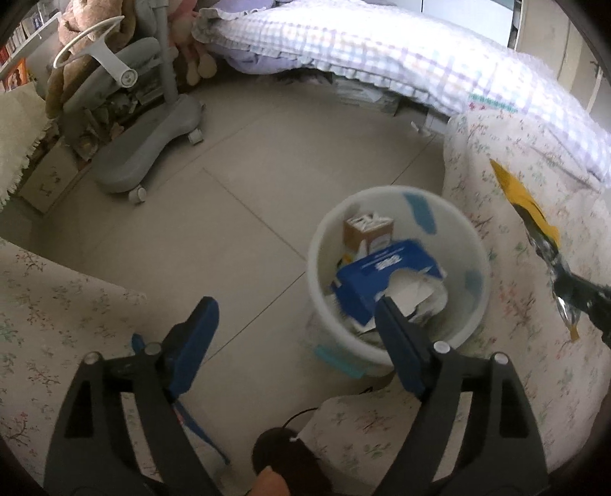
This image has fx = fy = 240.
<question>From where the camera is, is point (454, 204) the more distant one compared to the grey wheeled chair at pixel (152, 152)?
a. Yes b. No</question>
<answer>b</answer>
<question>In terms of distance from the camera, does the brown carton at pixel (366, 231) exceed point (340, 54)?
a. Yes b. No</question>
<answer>b</answer>
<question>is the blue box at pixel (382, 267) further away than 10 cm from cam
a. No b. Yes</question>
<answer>b</answer>
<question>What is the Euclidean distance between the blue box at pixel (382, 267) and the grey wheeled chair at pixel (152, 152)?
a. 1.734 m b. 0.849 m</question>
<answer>b</answer>
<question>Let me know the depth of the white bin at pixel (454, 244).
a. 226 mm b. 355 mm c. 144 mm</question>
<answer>a</answer>
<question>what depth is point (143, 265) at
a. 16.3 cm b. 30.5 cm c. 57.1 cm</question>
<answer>c</answer>
